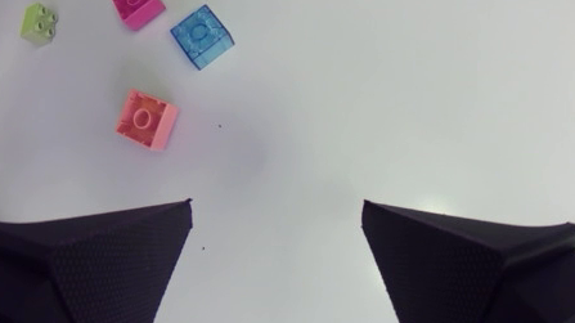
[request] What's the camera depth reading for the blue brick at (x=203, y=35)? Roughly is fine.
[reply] 17 centimeters.
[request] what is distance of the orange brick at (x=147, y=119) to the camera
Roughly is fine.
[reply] 18 centimeters.
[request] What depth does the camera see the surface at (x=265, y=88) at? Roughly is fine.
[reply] 19 centimeters.
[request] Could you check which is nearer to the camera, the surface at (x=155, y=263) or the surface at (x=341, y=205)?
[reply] The surface at (x=155, y=263).
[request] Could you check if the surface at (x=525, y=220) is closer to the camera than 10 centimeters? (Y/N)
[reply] N.
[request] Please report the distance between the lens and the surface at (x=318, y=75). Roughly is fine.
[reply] 19 centimeters.
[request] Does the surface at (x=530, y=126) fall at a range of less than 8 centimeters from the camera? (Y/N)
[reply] N.
